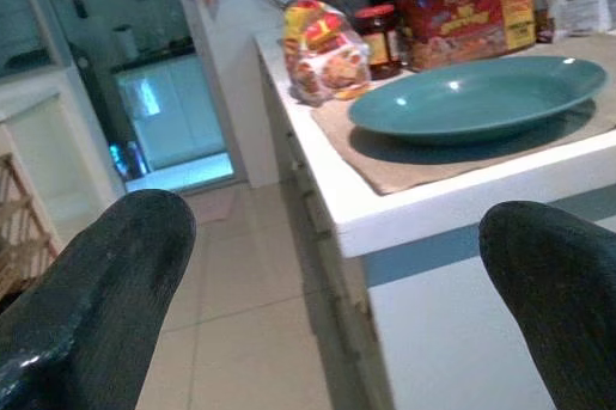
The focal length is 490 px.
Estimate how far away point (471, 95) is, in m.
0.517
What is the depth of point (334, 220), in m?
0.353
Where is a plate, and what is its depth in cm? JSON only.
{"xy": [447, 106], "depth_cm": 50.6}
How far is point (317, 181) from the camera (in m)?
0.431
